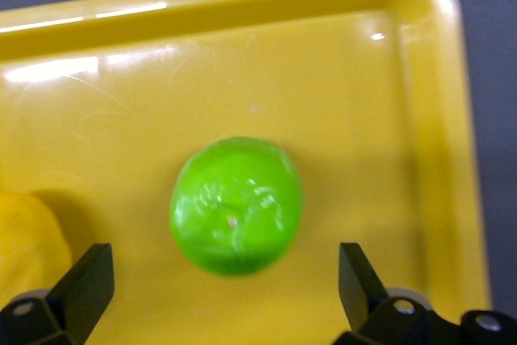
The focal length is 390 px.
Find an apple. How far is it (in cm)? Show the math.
Location: (236, 204)
Edges: (173, 194), (300, 218)
Apparent size = √((300 − 173)² + (218 − 194)²) = 129 px
Actual size ≈ 7.0 cm
Distance from the camera = focal length × actual size / apparent size = 390 × 7.0 / 129 = 21.2 cm
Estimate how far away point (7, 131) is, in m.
0.257
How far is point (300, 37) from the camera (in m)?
0.250
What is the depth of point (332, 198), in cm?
25.7
